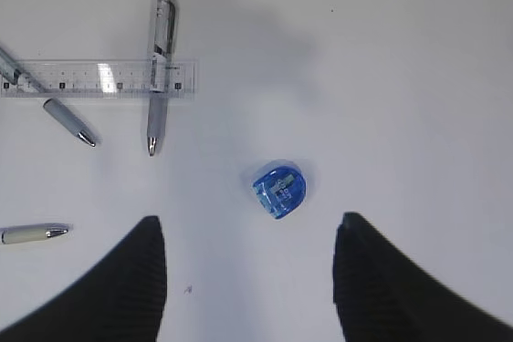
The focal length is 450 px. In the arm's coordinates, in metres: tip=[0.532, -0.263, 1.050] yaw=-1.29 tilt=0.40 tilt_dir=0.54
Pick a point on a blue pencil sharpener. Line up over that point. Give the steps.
Blue pencil sharpener: pixel (280, 191)
Spot straight below the gripper: (274, 149)
Error right in the image ≈ 0.005 m
Error up in the image ≈ -0.033 m
Image right, in the arm's axes = (cos(yaw), sin(yaw)) = (cos(-1.29), sin(-1.29)) = (0.277, -0.961)
Image up, in the arm's axes = (-sin(yaw), cos(yaw)) = (0.961, 0.277)
Move = error right × image right + error up × image up = 0.005 × (0.277, -0.961) + (-0.033) × (0.961, 0.277) = (-0.030, -0.014) m
Goal = tip + move = (0.532, -0.263) + (-0.030, -0.014) = (0.502, -0.277) m
Distance to move = √((-0.030)² + (-0.014)²) = 0.033 m
Lined up before moving (within 0.02 m)? 0.033 ≥ 0.02, so no
